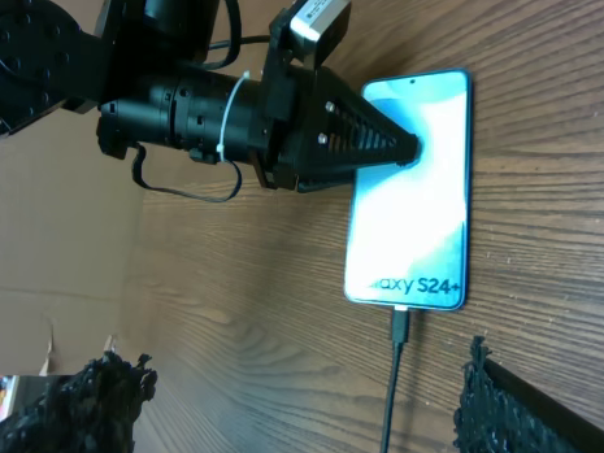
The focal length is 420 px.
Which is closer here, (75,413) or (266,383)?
(75,413)

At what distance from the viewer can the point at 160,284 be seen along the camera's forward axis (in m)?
0.69

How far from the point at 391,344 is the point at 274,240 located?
18.5 centimetres

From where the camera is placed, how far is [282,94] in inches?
9.68

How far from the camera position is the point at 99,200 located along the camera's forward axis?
2.713 feet

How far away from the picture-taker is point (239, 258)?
493mm

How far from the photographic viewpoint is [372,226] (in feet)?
0.99

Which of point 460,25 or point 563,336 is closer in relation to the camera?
point 563,336

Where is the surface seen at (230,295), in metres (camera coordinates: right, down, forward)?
(-0.083, 0.080, 0.495)

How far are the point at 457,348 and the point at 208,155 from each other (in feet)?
0.67

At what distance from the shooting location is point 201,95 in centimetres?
26.8

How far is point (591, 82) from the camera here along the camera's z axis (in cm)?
22.0

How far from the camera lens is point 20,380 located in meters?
3.00

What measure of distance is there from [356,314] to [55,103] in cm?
24.6

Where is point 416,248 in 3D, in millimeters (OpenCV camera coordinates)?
(75, 15, 277)

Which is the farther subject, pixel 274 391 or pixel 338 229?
pixel 274 391

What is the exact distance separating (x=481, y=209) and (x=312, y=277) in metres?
0.17

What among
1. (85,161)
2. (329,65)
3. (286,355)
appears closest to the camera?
(286,355)

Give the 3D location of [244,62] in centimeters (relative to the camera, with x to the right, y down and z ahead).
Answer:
(-8.0, -22.9, 58.9)

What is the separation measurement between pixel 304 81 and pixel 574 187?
0.16m

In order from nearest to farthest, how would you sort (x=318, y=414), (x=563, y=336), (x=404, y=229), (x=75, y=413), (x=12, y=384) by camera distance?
(x=75, y=413), (x=563, y=336), (x=404, y=229), (x=318, y=414), (x=12, y=384)

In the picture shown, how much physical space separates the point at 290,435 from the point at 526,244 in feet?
0.83

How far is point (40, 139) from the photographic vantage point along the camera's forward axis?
76.4cm
